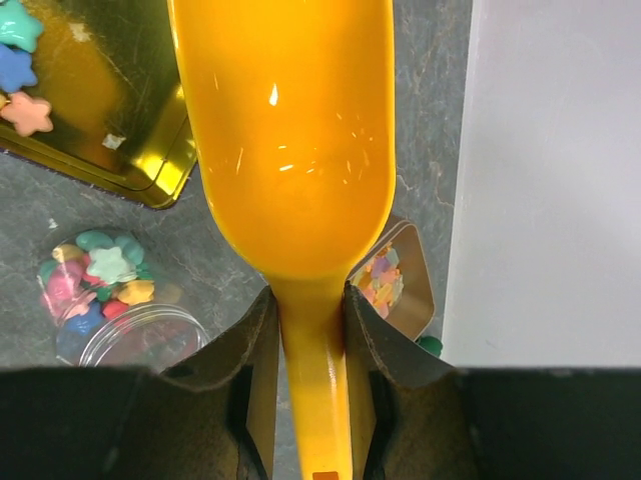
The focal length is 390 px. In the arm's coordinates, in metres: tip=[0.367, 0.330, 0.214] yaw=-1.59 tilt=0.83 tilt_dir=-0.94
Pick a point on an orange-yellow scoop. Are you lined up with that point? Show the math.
Orange-yellow scoop: at (285, 139)
Going straight down, the gripper lands at: (168, 208)
Offset right in the image ≈ -0.012 m (measured parallel to the ground, though from here the point appears right of the landing spot)
Offset up in the image ≈ 0.060 m
Image right, in the arm's axes = (cos(yaw), sin(yaw)) = (cos(-1.59), sin(-1.59)) = (-0.019, -1.000)
Image up, in the arm's axes = (-sin(yaw), cos(yaw)) = (1.000, -0.019)
Move = offset right × image right + offset up × image up = -0.012 × (-0.019, -1.000) + 0.060 × (1.000, -0.019) = (0.060, 0.011) m
Goal = tip + move = (0.367, 0.330) + (0.060, 0.011) = (0.427, 0.341) m
Distance to move = √(0.060² + 0.011²) = 0.061 m
Lined up (within 0.02 m)? 0.061 ≥ 0.02, so no
